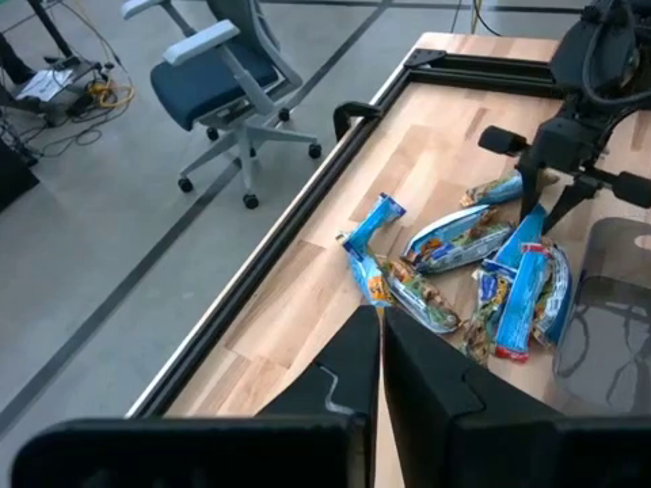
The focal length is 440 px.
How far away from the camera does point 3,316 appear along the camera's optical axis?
1.850m

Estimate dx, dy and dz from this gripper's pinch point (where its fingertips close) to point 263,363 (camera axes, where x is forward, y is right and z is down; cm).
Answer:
(37.3, -8.1, 11.1)

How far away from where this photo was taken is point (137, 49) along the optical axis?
335.4 cm

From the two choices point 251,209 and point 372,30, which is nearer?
point 251,209

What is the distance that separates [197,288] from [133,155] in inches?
44.12

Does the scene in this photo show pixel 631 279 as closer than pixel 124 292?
Yes

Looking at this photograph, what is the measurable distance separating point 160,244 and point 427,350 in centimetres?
198.8

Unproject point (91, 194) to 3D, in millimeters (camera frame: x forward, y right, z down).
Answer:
(2280, -1199, -253)

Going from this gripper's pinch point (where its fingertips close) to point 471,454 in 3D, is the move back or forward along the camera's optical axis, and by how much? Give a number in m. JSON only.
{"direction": "back", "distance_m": 0.059}

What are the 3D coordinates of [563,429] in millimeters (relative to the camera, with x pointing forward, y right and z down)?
(34, 19, 15)

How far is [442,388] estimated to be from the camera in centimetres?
6.5

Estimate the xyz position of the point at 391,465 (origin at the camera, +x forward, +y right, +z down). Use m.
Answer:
(0.389, 0.059, 0.199)

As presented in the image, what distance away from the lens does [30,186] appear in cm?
248.0

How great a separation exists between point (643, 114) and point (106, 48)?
375.3cm

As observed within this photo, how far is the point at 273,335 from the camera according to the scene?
1.650 feet

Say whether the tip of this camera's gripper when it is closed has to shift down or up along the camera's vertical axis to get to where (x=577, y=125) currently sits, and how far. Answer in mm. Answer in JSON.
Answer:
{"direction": "up", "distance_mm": 138}

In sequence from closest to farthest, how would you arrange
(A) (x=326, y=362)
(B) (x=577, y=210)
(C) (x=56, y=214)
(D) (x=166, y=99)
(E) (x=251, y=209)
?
(A) (x=326, y=362)
(B) (x=577, y=210)
(D) (x=166, y=99)
(E) (x=251, y=209)
(C) (x=56, y=214)

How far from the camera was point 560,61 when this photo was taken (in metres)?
0.390

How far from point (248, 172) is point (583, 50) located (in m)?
1.688

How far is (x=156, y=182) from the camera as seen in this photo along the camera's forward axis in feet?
7.289

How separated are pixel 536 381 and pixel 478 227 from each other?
189 millimetres

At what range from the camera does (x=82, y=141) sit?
2.652 meters

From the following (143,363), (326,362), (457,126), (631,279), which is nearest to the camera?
(326,362)

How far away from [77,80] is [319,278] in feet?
10.378

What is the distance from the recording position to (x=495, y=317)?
44.3 cm

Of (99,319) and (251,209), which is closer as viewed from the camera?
(99,319)

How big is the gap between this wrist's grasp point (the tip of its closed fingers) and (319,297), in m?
0.418
